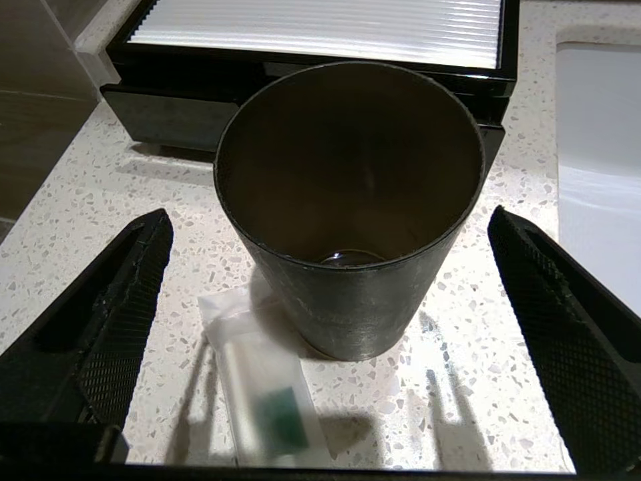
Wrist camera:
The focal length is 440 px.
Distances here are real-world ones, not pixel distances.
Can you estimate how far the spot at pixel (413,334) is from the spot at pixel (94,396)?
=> 160 millimetres.
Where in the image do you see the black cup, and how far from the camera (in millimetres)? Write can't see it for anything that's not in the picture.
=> (348,208), 192 millimetres
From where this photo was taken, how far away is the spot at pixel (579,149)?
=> 380 millimetres.
